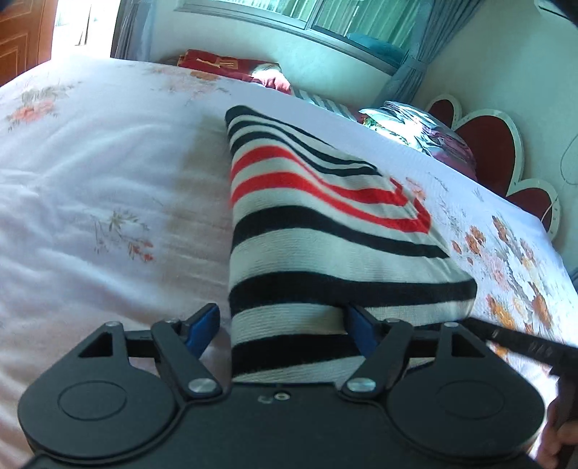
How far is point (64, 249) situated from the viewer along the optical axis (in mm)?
137

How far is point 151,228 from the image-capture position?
17.9 centimetres

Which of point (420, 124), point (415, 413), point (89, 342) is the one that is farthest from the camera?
point (420, 124)

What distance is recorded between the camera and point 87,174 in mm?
182

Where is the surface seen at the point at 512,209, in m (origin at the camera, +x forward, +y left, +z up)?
(0.701, -0.832, 0.132)

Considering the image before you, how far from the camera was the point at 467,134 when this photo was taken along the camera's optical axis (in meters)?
1.394

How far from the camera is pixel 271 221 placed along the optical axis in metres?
0.161

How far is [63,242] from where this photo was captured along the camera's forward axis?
13.9 centimetres

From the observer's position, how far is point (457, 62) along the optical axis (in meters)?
1.400

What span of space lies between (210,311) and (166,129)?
0.785 feet

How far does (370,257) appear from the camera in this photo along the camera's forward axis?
0.178 meters

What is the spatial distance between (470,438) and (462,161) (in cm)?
141.3

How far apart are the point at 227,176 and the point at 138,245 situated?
0.116 m

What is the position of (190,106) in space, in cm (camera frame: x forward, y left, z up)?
(32.3, 12.8, 19.3)

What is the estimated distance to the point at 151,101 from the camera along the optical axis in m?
0.298

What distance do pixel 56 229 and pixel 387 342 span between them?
210 millimetres

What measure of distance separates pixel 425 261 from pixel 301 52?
1.809 m

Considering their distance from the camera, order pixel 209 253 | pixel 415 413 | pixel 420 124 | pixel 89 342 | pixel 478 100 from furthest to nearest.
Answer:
pixel 478 100 → pixel 420 124 → pixel 209 253 → pixel 89 342 → pixel 415 413

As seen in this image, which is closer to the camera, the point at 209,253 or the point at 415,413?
the point at 415,413

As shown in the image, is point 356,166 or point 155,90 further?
point 155,90

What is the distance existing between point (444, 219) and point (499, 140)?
56.71 inches

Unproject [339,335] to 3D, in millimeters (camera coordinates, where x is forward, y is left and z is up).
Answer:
(126, -28, -45)

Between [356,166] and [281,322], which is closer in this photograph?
[281,322]
